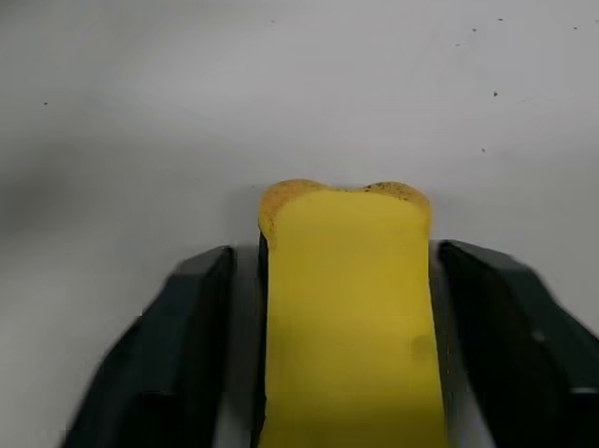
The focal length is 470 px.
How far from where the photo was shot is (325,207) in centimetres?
9.7

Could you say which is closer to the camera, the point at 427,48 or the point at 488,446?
the point at 488,446

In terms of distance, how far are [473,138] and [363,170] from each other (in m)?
0.03

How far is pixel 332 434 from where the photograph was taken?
0.08 m

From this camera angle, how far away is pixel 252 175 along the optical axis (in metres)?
0.12

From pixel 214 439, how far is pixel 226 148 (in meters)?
0.07

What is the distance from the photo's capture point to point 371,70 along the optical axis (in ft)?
0.43

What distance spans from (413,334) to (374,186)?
1.33 inches

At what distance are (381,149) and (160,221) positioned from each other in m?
0.06

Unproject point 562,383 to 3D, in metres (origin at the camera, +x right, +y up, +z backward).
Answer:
(0.036, -0.022, -0.066)

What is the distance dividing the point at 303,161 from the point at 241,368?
0.172ft

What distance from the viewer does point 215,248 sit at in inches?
3.93

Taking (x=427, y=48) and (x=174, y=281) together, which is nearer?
(x=174, y=281)

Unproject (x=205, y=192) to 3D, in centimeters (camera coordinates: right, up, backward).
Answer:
(-2.3, 0.8, -11.4)

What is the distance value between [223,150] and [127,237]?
0.03 meters

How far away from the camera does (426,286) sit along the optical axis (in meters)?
0.09

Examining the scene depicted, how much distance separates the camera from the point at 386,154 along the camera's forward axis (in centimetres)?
12.1

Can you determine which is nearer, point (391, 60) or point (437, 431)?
point (437, 431)

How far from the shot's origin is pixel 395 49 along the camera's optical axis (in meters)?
0.14

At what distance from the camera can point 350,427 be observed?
0.254 ft

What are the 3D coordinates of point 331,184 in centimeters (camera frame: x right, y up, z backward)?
(0.8, 1.0, -11.7)
